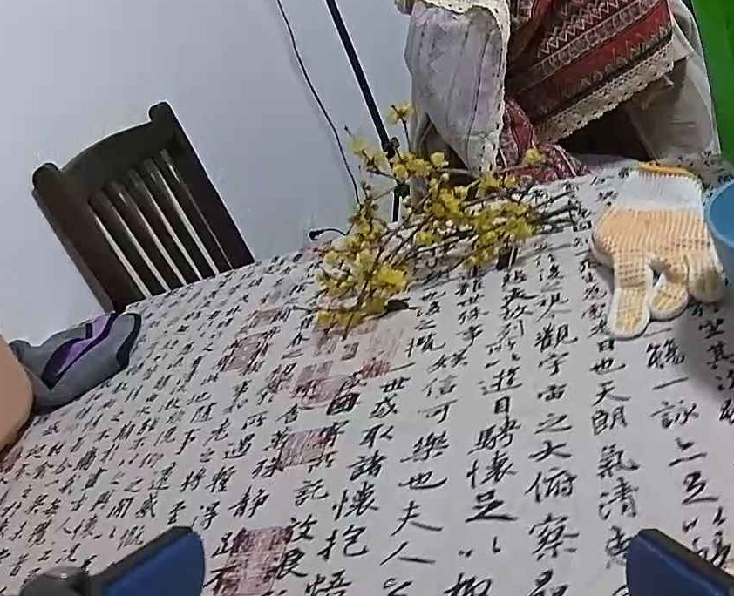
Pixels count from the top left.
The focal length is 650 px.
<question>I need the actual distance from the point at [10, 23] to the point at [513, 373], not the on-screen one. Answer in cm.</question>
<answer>~104.3 centimetres</answer>
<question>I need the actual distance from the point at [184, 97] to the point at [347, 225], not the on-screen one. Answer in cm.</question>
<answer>~79.4 centimetres</answer>
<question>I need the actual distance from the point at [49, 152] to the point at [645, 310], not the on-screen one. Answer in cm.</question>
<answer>~97.0 centimetres</answer>
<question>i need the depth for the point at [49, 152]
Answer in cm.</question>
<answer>~99.0 centimetres</answer>
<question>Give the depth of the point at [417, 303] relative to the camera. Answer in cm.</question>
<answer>~54.3 centimetres</answer>
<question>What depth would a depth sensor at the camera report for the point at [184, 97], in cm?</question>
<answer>~141.0 centimetres</answer>
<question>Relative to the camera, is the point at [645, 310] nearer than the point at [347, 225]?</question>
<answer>Yep</answer>
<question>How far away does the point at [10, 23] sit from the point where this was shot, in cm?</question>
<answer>~93.5 centimetres</answer>
